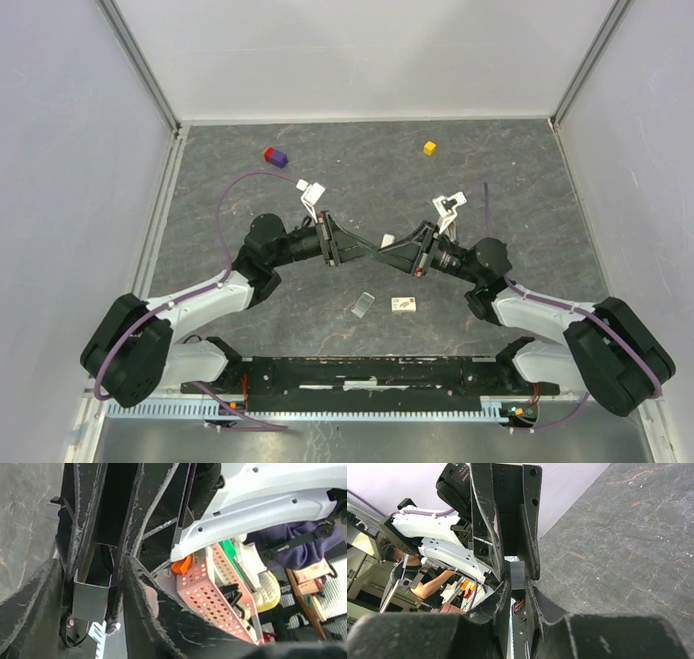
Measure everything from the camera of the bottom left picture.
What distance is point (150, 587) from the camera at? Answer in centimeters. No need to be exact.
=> 11 centimeters
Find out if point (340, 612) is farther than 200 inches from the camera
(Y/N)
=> N
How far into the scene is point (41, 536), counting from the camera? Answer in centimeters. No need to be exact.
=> 51 centimeters
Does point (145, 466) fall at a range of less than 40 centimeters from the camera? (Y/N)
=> Y
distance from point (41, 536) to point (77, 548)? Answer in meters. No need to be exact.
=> 0.38 meters
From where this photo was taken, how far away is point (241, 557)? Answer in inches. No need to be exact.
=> 60 inches
